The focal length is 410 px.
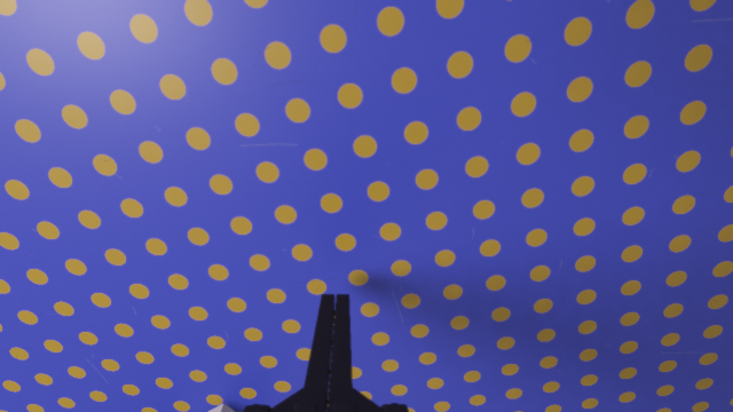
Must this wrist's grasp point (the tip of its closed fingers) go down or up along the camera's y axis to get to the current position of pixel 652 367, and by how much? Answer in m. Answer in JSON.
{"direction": "down", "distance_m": 0.045}

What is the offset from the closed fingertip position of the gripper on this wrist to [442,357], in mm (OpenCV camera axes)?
(52, 38, 41)

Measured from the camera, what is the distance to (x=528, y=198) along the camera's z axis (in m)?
0.171

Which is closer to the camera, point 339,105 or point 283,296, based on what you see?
point 339,105

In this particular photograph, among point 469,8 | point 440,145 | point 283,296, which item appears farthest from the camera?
point 283,296

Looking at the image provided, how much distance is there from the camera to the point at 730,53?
0.472ft

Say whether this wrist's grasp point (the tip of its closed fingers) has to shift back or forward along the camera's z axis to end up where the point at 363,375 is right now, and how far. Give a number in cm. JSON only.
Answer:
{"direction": "forward", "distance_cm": 4.8}

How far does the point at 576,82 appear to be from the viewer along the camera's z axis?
149mm

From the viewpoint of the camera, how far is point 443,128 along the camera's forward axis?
0.514ft

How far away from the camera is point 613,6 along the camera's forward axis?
0.137 m

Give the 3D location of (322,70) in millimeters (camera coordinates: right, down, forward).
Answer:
(-16, -48, 146)

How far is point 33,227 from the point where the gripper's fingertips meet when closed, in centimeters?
13.3

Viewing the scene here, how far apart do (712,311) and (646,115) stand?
11.6cm

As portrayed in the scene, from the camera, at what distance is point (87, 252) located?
0.601 feet

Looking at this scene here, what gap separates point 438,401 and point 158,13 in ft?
0.740

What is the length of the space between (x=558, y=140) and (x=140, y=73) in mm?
156

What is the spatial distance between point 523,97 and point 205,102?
0.116 metres

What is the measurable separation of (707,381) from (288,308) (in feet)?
0.751

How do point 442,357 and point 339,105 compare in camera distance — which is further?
point 442,357

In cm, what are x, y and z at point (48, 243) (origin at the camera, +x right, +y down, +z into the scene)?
(-13.9, 1.6, 18.1)

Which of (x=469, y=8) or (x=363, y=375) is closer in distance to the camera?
(x=469, y=8)

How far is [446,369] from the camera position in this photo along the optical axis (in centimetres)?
22.0

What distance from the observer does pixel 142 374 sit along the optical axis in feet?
0.725

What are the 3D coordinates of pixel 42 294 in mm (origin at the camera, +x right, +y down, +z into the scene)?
(-152, 42, 194)

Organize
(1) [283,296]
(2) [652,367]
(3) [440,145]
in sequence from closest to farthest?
(3) [440,145], (1) [283,296], (2) [652,367]

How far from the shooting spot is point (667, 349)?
21.3cm

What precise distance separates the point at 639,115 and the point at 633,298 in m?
0.092
